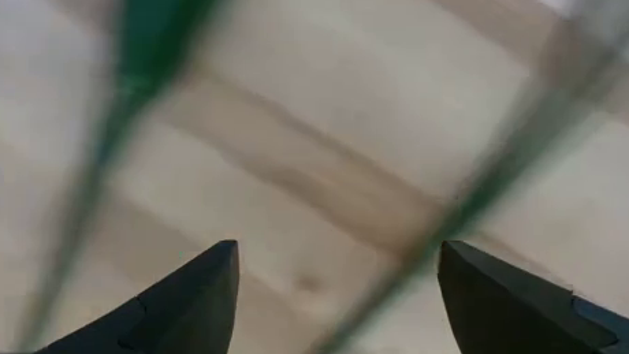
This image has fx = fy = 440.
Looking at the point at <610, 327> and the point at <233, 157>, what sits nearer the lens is the point at <610, 327>.
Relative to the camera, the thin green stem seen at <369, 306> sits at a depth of 16 cm.
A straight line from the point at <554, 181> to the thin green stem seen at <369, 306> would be 8 cm long.
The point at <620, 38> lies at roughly 15 cm from the camera.
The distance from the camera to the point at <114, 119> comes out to 16 cm.
